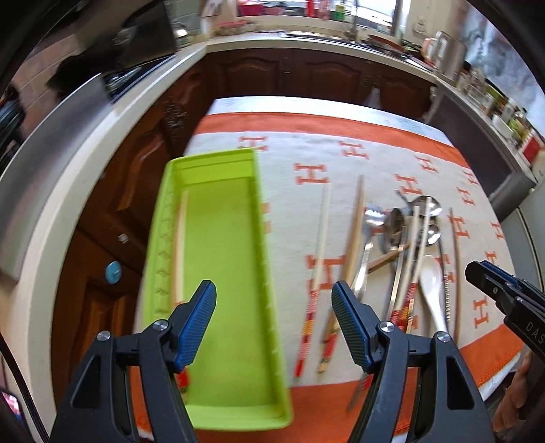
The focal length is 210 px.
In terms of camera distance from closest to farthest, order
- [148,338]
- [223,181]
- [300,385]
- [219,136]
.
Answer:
[148,338], [300,385], [223,181], [219,136]

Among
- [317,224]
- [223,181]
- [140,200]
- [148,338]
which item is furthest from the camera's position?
[140,200]

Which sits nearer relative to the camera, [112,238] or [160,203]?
[160,203]

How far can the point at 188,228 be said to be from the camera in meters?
0.242

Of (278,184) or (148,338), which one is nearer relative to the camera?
(148,338)

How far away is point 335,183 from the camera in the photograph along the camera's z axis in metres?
0.286

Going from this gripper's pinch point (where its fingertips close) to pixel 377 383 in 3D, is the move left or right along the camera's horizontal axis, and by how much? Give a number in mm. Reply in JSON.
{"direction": "right", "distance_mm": 34}

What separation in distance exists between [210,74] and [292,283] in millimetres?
903

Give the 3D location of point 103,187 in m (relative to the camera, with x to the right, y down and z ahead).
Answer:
(-0.269, -0.069, 0.251)

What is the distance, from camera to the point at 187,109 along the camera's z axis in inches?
21.96

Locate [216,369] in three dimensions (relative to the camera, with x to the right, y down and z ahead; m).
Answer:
(-0.053, 0.134, 0.166)

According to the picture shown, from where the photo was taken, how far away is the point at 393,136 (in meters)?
0.363

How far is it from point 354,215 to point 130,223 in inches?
15.49

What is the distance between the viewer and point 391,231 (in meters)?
0.226

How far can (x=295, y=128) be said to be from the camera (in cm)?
35.5

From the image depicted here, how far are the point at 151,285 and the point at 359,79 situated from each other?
40.36 inches

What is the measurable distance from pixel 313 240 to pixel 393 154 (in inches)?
10.19

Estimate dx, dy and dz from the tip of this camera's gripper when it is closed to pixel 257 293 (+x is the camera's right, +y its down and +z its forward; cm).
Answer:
(-1.4, 2.9, 7.6)

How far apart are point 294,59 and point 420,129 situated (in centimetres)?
57.1

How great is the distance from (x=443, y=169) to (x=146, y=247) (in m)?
0.673

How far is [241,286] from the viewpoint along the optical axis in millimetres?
210

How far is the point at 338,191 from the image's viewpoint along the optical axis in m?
0.278

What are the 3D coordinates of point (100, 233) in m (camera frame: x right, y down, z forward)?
(-0.272, 0.004, 0.253)

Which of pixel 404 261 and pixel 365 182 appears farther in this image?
pixel 365 182

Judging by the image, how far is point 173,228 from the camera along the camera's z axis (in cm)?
23.4

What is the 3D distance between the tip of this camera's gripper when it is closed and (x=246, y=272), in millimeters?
92

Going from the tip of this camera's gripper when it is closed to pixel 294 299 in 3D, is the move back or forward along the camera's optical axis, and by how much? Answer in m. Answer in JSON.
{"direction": "forward", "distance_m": 0.075}
